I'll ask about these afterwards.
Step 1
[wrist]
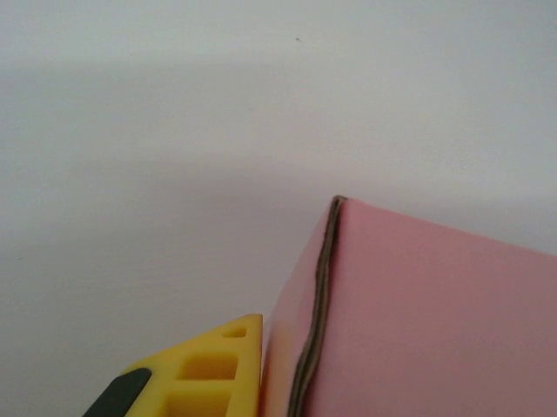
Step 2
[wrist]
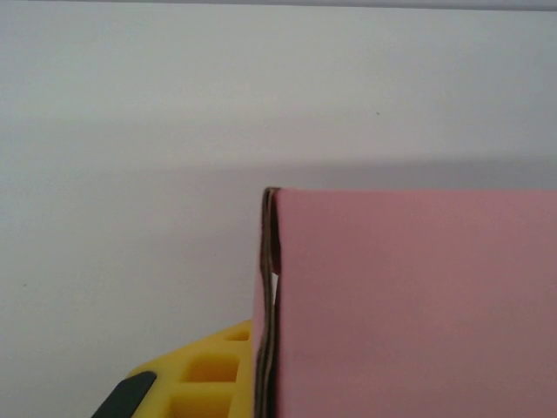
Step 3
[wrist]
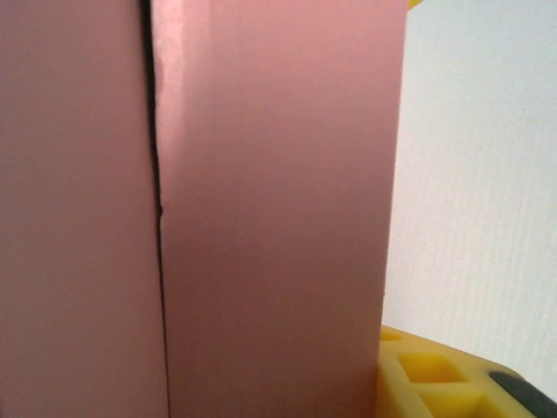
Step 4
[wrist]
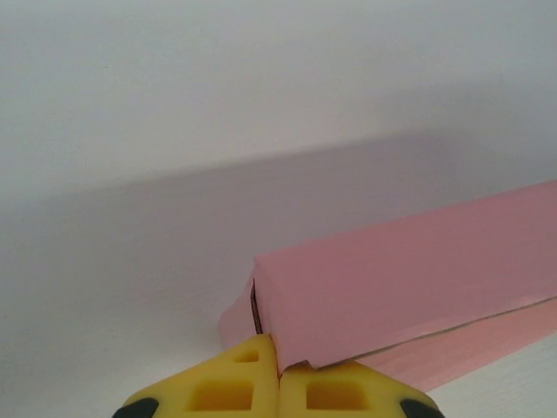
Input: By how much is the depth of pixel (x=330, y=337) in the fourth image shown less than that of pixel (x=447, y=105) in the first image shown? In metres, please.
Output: 0.132 m
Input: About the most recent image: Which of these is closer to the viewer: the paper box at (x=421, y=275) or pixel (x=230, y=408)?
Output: pixel (x=230, y=408)
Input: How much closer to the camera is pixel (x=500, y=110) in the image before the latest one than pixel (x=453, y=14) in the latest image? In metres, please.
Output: 0.111 m
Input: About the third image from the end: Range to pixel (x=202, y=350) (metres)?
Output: roughly 0.072 m
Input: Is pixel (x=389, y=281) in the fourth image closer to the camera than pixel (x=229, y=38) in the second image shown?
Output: yes
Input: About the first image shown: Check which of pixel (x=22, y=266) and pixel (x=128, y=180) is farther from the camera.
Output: pixel (x=128, y=180)
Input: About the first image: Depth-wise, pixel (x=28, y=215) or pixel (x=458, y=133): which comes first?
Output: pixel (x=28, y=215)
